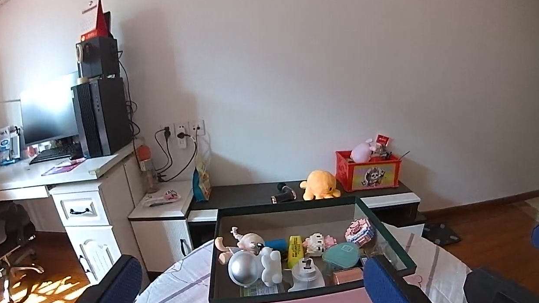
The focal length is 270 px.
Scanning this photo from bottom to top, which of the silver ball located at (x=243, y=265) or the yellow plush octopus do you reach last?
the yellow plush octopus
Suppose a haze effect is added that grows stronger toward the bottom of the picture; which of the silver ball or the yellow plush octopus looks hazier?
the silver ball
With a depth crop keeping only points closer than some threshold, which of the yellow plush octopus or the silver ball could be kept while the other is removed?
the silver ball
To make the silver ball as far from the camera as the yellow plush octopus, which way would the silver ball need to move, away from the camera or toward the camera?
away from the camera
